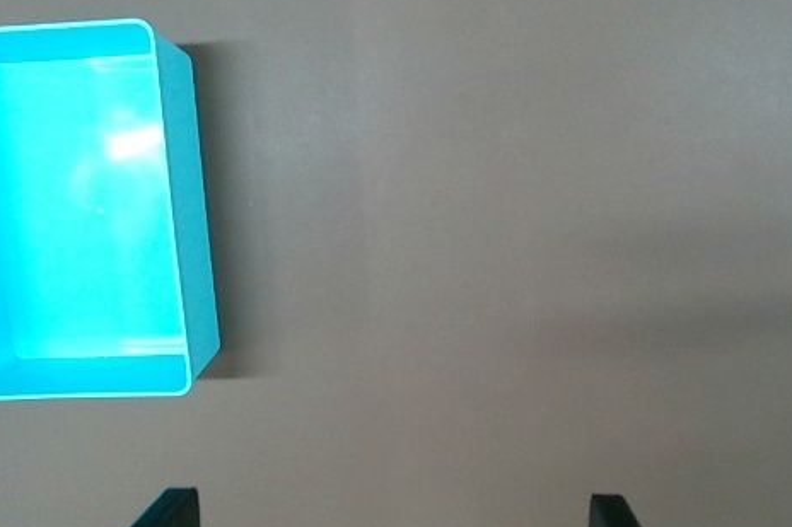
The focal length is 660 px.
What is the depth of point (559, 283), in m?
0.658
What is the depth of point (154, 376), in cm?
63.5
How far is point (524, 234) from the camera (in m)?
0.650
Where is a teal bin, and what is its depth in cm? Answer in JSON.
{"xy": [43, 142], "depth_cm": 65.2}
